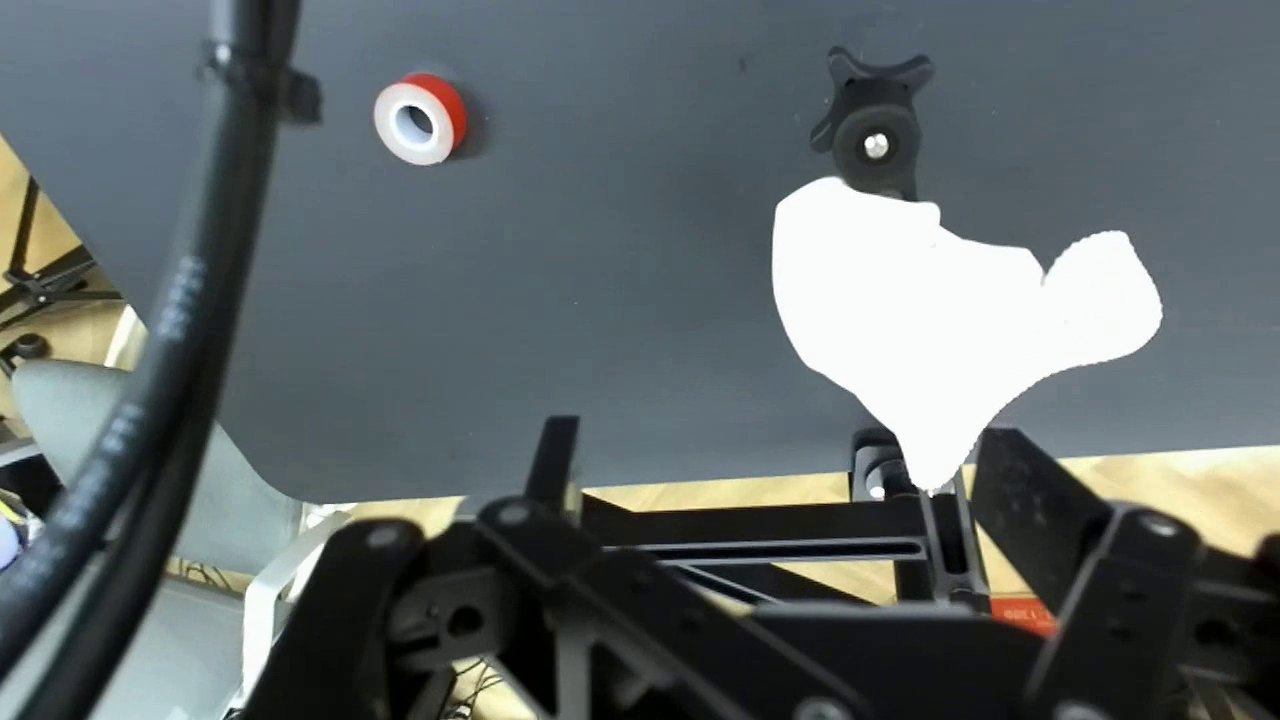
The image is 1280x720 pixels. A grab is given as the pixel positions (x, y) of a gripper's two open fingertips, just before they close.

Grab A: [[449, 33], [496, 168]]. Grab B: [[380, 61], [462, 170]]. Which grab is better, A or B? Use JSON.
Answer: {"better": "B", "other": "misses"}

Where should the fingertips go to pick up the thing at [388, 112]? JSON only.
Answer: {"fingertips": [[381, 69], [462, 163]]}

